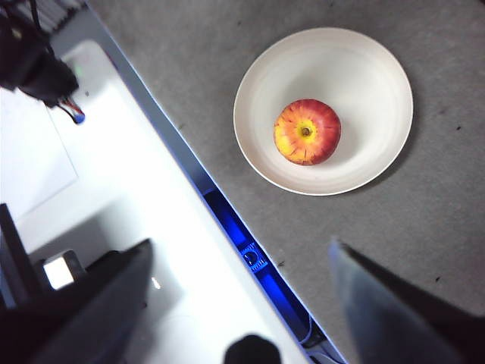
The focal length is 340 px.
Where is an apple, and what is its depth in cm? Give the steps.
Pixel: (307, 127)
Edges: (273, 132), (340, 132)
Size in the image = 340 − 273 = 67 px
True size ≈ 6.8 cm
Depth = focal length × true size / size in the image = 340 × 6.8 / 67 = 34.5 cm
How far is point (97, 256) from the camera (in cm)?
44.0
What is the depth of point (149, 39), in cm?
48.9
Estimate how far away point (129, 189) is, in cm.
44.8
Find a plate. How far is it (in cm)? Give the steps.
Pixel: (339, 67)
Edges: (233, 111), (412, 111)
Size in the image = 412 − 233 = 179 px
True size ≈ 20.0 cm
Depth = focal length × true size / size in the image = 340 × 20.0 / 179 = 38.0 cm
